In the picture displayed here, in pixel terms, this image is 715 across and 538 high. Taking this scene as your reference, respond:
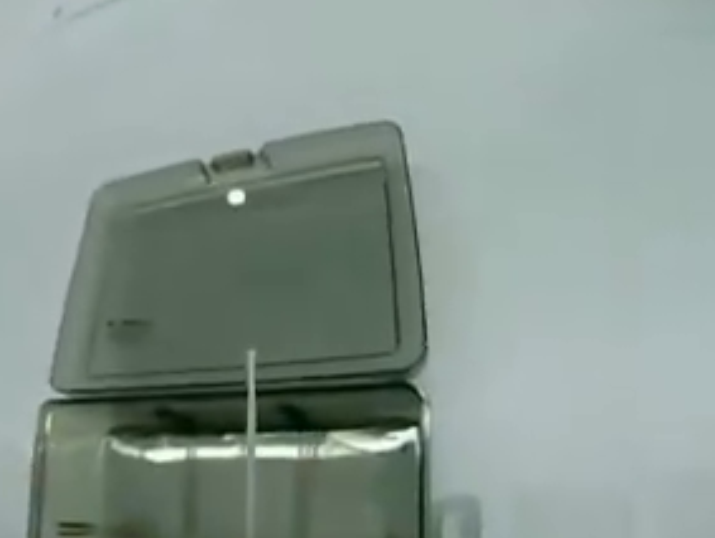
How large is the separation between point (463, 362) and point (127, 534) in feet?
0.556

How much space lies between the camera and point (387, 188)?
0.731 feet

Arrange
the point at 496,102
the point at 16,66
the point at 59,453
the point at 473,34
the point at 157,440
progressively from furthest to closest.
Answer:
the point at 16,66 → the point at 473,34 → the point at 496,102 → the point at 157,440 → the point at 59,453

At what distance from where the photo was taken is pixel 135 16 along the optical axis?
38.1 centimetres

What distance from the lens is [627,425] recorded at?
0.190 meters

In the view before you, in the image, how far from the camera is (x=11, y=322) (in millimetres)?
276

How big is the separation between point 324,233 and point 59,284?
0.170 metres

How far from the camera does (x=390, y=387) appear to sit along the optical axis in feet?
0.571

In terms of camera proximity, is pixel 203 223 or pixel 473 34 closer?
pixel 203 223

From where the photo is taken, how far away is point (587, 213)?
0.756 ft

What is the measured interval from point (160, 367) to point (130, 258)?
0.208 ft

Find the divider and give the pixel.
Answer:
[251,443]

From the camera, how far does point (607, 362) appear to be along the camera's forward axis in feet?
0.663

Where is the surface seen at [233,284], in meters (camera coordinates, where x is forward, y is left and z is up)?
(0.224, 0.053, -0.006)

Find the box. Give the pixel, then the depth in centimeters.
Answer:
[233, 269], 22.8 centimeters

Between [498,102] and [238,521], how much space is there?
0.779ft

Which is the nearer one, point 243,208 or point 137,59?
point 243,208

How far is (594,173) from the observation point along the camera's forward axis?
238 millimetres

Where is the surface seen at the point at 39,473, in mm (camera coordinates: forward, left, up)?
(182, 131, -85)
